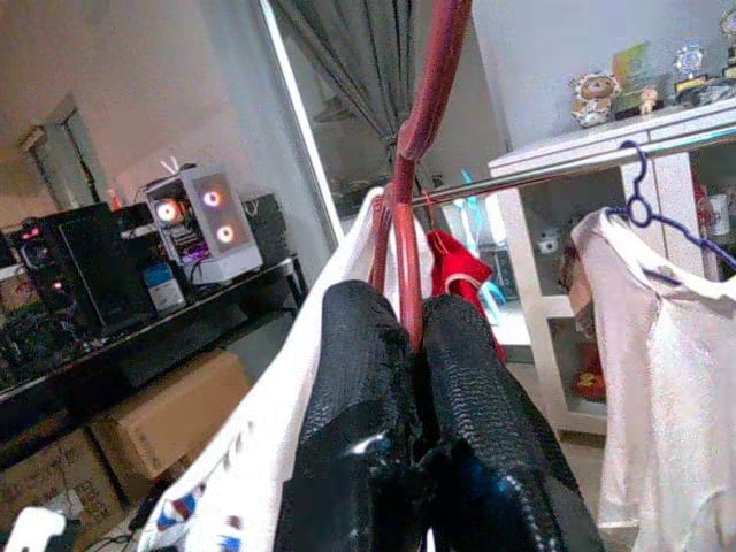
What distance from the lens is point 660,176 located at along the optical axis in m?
0.954

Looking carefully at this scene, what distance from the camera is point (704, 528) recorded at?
0.591 metres

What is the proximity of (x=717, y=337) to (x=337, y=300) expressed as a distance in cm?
56.1

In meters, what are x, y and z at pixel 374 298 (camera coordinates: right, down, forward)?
(0.001, 0.005, 0.084)

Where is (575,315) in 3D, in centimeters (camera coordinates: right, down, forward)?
(33.2, 7.4, 74.1)

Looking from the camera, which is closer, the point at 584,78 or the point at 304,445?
the point at 304,445

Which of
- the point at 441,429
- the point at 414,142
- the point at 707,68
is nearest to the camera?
the point at 441,429

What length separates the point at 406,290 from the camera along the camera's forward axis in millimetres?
88

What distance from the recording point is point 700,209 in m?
0.971

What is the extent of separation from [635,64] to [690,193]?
1.468 feet

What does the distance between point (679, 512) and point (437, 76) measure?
755mm

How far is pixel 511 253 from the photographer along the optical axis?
124.8 cm

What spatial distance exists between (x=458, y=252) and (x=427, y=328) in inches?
24.73

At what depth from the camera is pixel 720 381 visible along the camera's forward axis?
50.8 cm

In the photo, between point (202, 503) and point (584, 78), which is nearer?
point (202, 503)

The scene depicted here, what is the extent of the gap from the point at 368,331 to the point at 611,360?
2.400 ft

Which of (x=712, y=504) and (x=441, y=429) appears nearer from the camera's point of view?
(x=441, y=429)

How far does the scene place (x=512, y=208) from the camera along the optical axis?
47.15 inches

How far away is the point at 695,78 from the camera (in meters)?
1.109

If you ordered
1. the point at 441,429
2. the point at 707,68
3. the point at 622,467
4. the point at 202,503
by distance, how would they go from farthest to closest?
the point at 707,68 > the point at 622,467 > the point at 202,503 > the point at 441,429

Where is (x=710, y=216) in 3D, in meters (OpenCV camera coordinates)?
(0.728, -0.113, 0.983)

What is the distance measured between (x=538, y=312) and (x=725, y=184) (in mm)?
506

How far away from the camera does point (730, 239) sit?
97.2 centimetres
